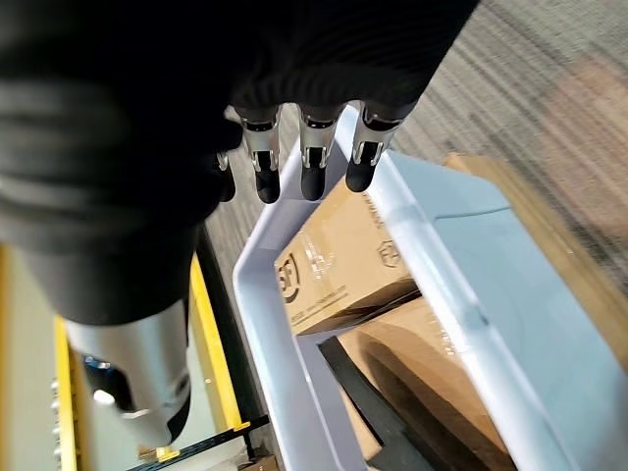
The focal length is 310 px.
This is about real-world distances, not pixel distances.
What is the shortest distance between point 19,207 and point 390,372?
318mm

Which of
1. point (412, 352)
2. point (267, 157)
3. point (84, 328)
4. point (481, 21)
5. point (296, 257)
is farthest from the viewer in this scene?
point (481, 21)

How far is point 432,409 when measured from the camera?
0.884 ft

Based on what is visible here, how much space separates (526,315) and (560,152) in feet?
1.038

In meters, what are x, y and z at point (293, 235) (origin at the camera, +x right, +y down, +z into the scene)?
(-0.007, -0.022, 0.437)

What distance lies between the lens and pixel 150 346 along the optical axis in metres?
0.068

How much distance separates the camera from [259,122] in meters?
0.126

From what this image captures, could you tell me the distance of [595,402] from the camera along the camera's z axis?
0.721 feet

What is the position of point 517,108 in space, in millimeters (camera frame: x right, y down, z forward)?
(323, -210, 458)

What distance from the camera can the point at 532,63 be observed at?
0.437 m

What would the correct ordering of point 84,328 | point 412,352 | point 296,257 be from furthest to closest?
point 296,257 > point 412,352 > point 84,328

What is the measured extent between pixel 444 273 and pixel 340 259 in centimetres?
14.0

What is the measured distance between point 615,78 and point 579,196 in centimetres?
14.5

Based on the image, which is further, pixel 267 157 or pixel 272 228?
pixel 272 228

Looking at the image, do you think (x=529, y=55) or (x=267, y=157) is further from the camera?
(x=529, y=55)

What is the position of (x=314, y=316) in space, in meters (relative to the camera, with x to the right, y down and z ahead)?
(0.019, 0.081, 0.383)

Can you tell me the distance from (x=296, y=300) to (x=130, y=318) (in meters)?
0.362

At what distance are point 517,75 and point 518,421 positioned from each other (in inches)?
19.47

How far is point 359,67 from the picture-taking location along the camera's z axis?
69 millimetres

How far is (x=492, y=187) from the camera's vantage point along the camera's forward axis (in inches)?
14.39

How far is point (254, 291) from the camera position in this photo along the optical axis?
0.525 meters

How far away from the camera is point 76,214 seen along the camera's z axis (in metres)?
0.051

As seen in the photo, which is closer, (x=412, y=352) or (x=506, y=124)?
(x=412, y=352)
